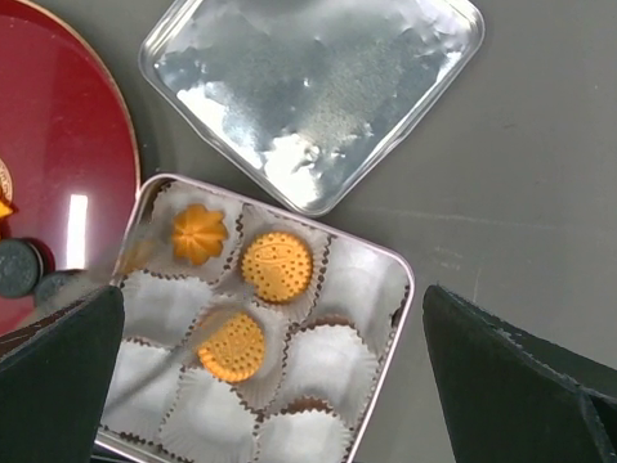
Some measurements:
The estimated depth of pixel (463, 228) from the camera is 35 centimeters.
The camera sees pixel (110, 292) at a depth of 14 centimeters.
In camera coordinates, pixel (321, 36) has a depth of 36 centimeters.
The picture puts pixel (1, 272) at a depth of 37 centimeters.
